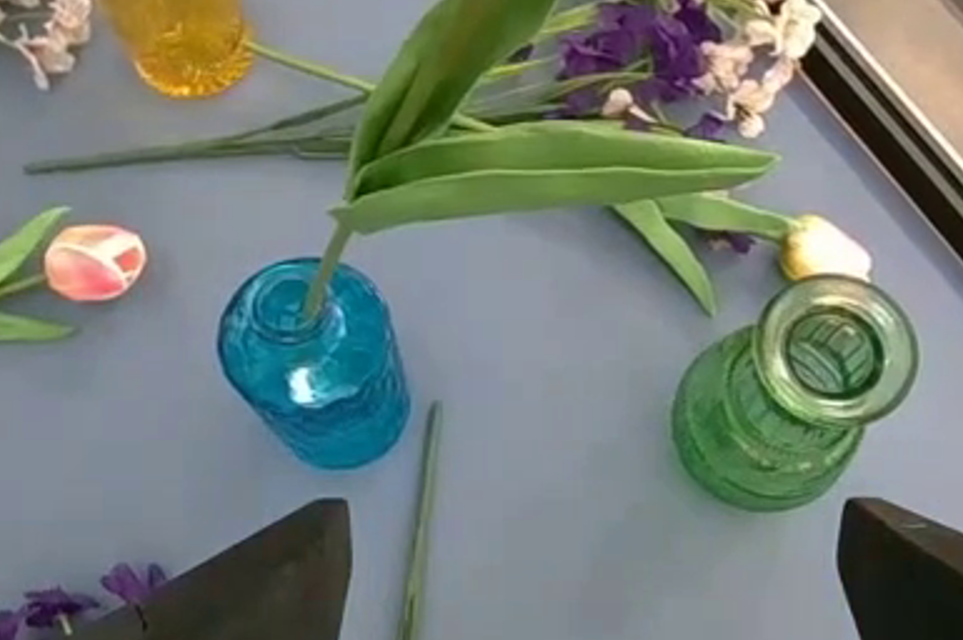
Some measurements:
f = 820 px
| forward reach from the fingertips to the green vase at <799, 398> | 13.6 cm |
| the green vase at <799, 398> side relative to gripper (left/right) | right |
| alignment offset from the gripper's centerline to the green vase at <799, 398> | right by 6.8 cm, down by 2.9 cm |
